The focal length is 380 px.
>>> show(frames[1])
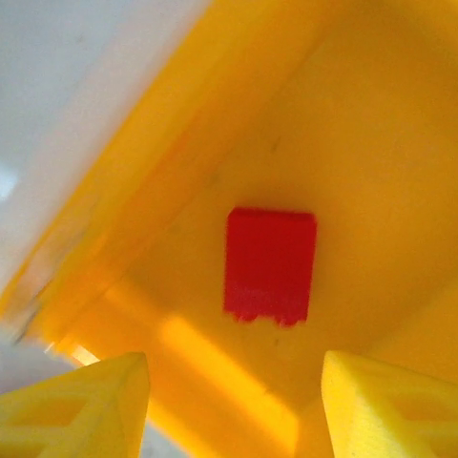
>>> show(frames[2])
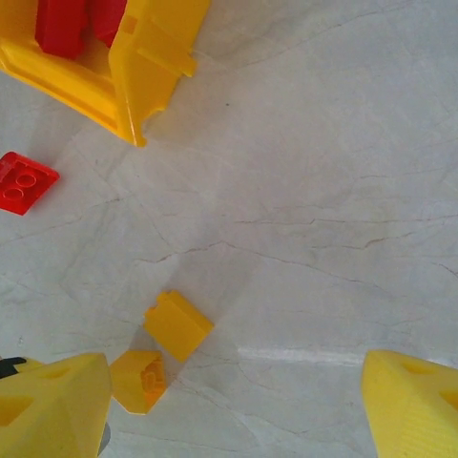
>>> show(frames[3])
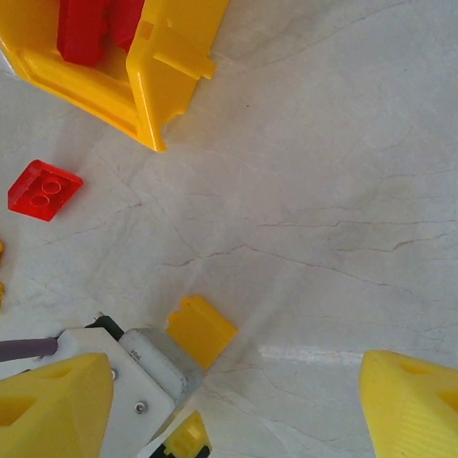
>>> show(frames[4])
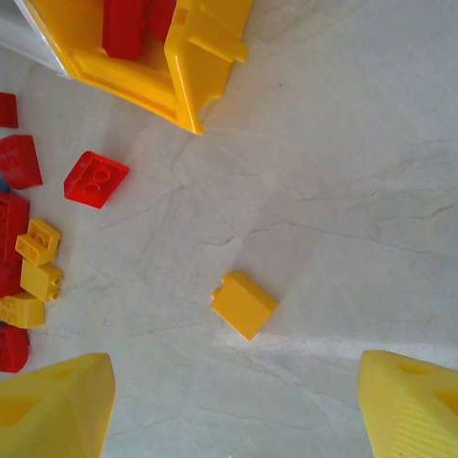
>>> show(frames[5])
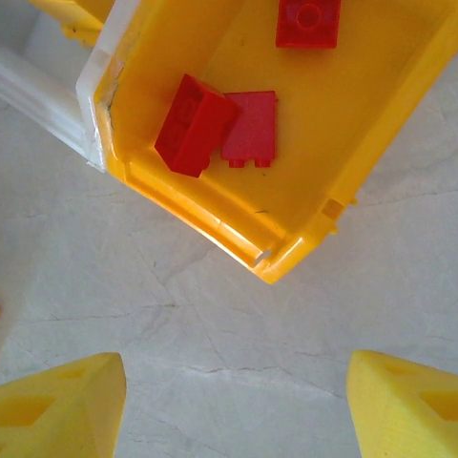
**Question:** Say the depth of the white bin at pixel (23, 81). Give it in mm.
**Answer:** From where the picture was taken, the white bin at pixel (23, 81) is about 219 millimetres away.

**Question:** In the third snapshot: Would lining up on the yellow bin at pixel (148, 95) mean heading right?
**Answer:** no

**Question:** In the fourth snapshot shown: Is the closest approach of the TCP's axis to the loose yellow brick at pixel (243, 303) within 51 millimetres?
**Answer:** no

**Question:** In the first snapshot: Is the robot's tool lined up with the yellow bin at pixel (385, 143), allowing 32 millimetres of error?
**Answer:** no

